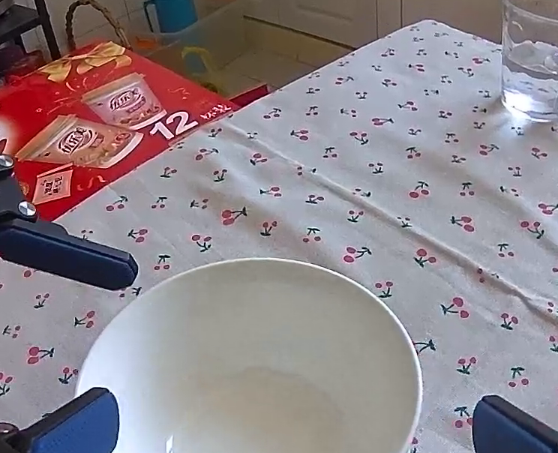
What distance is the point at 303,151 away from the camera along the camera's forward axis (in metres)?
0.423

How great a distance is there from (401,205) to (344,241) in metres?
0.052

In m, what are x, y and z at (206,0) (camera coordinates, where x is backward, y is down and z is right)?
(-1.820, -0.787, -0.253)

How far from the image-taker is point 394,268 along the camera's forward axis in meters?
0.327

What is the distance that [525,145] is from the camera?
0.410 metres

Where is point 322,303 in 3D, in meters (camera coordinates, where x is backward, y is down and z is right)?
(-0.186, 0.026, 0.014)

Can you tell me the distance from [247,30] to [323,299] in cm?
177.4

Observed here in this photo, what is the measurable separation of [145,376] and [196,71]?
4.556 ft

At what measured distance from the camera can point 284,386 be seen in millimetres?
187

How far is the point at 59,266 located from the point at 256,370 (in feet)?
0.269

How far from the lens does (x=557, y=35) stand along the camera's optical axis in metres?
0.372

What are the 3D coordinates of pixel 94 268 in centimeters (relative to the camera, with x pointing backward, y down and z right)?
(-19.4, 1.4, -6.7)

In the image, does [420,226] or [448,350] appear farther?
[420,226]

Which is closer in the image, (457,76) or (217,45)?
(457,76)

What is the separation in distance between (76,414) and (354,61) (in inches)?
18.68

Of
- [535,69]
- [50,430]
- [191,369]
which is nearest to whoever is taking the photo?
[50,430]

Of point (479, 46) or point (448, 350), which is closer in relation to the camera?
point (448, 350)

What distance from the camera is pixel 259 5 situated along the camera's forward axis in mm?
1774

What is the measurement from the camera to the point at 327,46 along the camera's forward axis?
1.645 meters

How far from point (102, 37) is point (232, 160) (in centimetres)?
149.1

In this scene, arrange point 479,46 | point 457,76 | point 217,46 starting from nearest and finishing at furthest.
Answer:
point 457,76
point 479,46
point 217,46

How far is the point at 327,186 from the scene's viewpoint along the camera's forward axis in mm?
387

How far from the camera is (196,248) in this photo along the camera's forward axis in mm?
354
